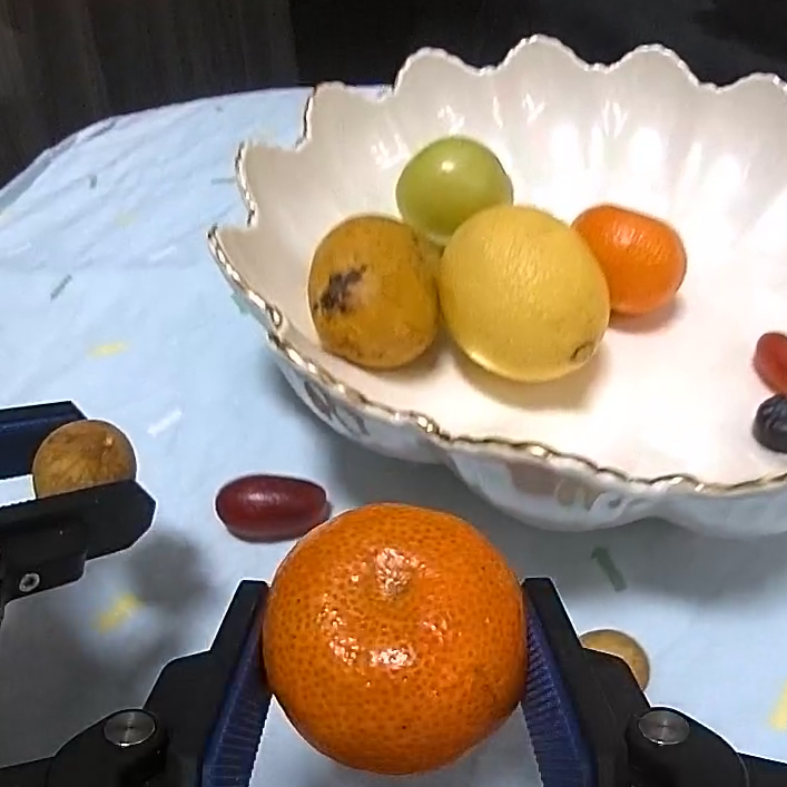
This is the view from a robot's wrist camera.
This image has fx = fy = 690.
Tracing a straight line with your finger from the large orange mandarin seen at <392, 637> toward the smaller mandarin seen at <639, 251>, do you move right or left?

right

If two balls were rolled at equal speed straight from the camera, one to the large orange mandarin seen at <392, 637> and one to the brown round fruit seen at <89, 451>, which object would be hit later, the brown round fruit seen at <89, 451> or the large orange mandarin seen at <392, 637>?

the brown round fruit

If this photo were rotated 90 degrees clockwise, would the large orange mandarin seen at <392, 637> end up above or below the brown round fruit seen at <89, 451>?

below

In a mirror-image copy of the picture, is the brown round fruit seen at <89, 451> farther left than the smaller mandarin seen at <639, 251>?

no

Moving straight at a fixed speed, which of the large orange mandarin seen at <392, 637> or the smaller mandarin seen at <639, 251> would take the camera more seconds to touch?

the smaller mandarin

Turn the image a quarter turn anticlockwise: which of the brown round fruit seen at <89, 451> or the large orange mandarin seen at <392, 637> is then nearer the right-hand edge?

the large orange mandarin

